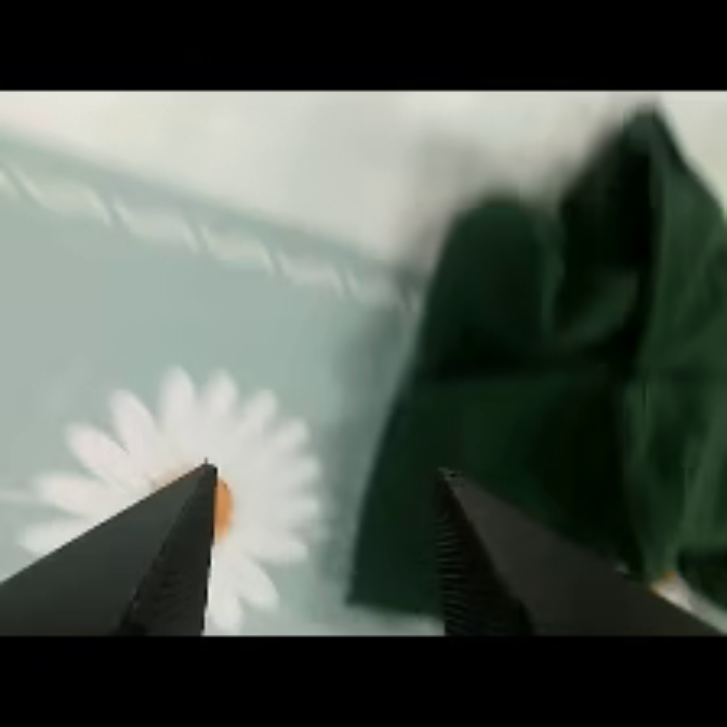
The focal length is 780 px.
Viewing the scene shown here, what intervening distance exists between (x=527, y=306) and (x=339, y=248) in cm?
9.7

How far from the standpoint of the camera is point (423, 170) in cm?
35.3

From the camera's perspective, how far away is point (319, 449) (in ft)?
1.10

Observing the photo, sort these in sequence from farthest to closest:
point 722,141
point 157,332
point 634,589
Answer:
point 722,141 > point 157,332 > point 634,589

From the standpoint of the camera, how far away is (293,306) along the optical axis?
0.33 meters

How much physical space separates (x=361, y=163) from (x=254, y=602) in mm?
193

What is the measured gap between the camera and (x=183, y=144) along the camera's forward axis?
300 millimetres

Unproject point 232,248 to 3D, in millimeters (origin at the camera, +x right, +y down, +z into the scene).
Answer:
(-42, -51, 310)

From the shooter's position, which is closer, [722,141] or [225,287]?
[225,287]

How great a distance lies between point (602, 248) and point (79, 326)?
251 mm

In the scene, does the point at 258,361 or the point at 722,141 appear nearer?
the point at 258,361

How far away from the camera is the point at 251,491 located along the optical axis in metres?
0.32

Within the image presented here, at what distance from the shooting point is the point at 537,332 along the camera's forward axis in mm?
367

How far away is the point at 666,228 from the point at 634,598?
13.01 inches

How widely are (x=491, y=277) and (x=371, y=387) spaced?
80 millimetres

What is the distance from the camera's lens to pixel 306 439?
33.3 cm

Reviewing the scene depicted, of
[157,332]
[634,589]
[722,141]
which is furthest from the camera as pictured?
[722,141]

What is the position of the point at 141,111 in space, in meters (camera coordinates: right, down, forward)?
(-0.074, -0.099, 0.292)

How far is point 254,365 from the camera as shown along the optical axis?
31.8cm

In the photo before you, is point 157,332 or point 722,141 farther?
point 722,141

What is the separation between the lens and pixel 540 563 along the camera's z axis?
0.09 m

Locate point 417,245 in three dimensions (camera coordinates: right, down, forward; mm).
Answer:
(35, -60, 354)

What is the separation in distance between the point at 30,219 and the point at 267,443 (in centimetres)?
12.5
